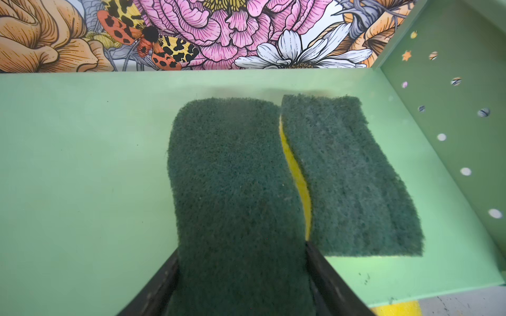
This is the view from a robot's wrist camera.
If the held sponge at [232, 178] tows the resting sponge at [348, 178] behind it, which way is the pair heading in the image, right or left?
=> left
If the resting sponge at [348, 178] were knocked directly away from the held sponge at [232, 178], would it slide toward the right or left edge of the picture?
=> right
